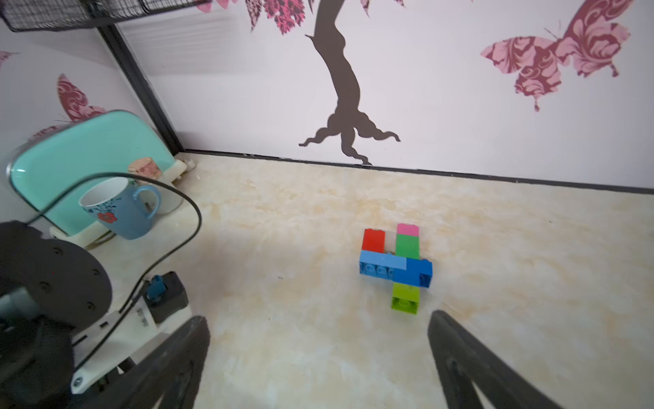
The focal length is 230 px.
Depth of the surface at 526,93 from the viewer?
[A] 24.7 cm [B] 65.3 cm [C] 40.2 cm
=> C
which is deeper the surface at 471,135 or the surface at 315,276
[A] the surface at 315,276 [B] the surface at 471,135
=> B
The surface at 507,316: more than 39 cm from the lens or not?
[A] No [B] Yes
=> A
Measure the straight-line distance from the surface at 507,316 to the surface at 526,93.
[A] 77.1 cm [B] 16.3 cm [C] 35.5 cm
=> C
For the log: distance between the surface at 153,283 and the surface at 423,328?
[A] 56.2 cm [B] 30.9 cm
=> B
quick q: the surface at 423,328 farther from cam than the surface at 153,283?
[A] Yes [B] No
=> A
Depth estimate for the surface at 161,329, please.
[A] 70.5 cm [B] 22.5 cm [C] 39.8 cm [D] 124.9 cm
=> B
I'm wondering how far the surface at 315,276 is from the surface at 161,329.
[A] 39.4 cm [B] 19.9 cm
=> B
